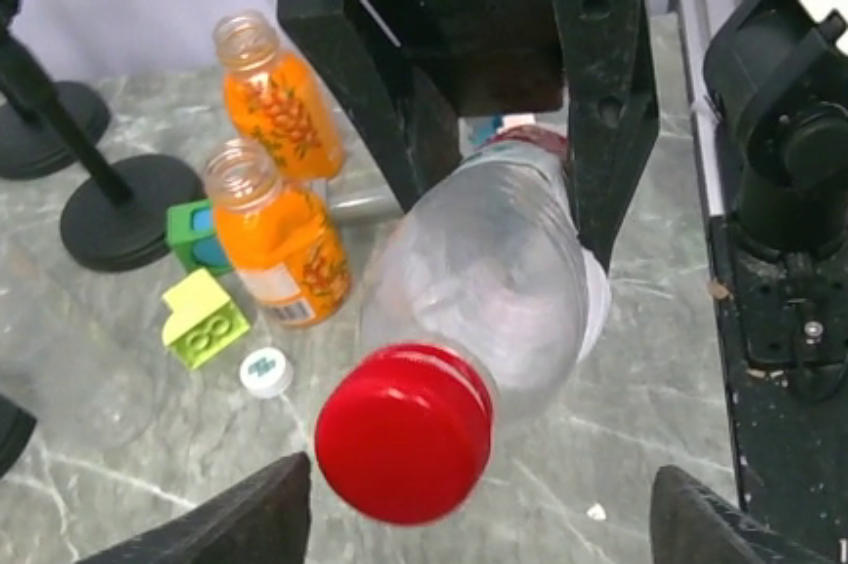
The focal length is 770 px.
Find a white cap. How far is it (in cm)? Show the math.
Pixel: (264, 373)
Endpoints: (243, 385), (288, 363)
Apparent size = sqrt((288 - 243)^2 + (385 - 363)^2) = 50 px
Actual size: about 3.1 cm
Distance from the camera = focal length * actual size / apparent size = 770 * 3.1 / 50 = 47.7 cm
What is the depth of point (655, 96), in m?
0.232
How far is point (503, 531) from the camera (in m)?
0.402
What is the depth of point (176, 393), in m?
0.481
